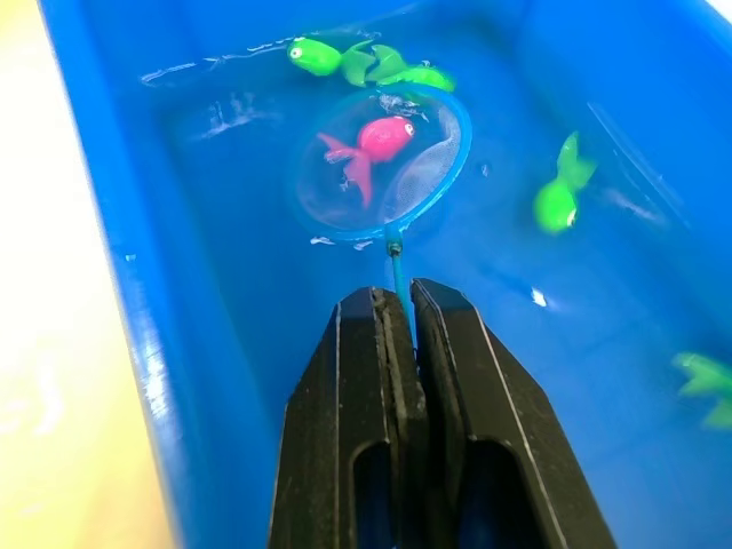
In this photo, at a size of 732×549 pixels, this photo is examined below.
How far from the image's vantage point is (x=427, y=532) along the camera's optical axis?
62 millimetres

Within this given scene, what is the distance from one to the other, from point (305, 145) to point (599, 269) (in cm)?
12.2

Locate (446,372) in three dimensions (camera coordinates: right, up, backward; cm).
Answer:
(1.2, -1.4, -6.4)

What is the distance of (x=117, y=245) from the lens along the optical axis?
98 mm

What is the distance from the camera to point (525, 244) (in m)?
0.169

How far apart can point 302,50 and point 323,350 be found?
0.164 meters

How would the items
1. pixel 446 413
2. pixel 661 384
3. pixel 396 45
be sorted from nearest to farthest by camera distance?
1. pixel 446 413
2. pixel 661 384
3. pixel 396 45

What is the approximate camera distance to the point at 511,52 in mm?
200

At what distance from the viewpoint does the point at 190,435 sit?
3.31 inches

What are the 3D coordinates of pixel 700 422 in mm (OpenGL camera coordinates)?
(107, -48, -141)

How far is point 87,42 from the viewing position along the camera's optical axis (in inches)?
5.12

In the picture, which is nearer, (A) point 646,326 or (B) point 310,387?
(B) point 310,387

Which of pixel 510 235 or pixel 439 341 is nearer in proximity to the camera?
pixel 439 341

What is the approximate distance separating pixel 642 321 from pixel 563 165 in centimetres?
6.8

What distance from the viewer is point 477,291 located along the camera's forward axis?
16.3 centimetres

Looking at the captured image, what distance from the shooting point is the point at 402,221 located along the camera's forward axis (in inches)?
6.01

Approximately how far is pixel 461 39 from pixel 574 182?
8.9 centimetres

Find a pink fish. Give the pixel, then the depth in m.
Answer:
(373, 145), 0.167 m
